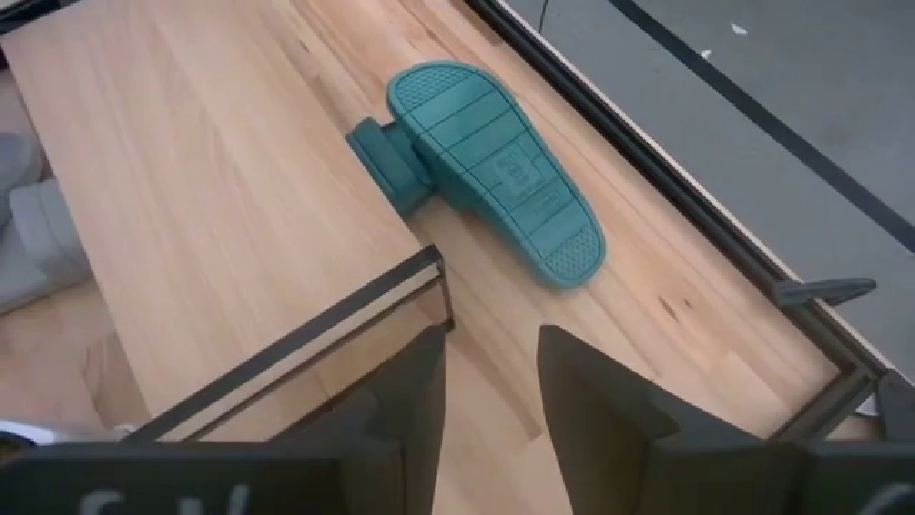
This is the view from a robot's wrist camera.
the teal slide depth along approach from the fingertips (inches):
13.0
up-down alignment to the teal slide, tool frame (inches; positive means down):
-0.1
